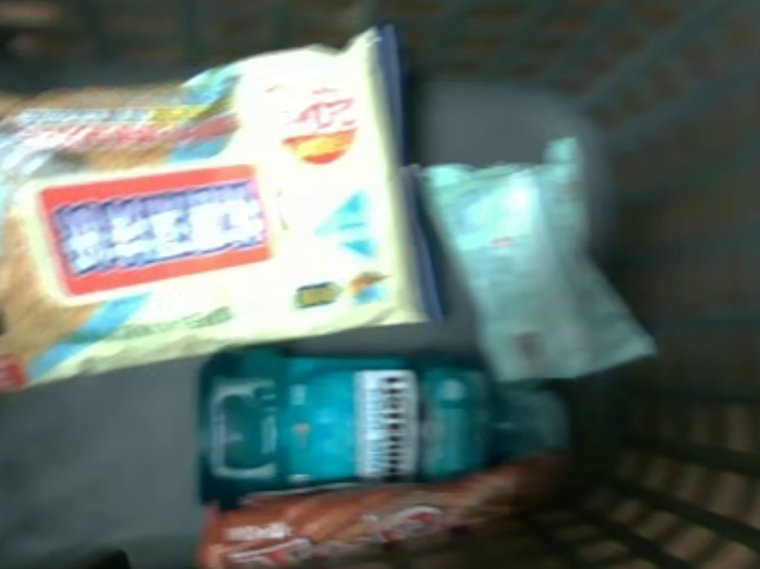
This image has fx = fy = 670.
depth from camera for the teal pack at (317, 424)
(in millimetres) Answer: 299
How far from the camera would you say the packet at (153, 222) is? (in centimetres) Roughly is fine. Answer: 27
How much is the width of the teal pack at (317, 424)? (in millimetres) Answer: 59
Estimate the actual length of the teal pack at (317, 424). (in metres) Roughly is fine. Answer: 0.13
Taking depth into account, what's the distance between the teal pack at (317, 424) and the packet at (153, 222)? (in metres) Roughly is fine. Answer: 0.11
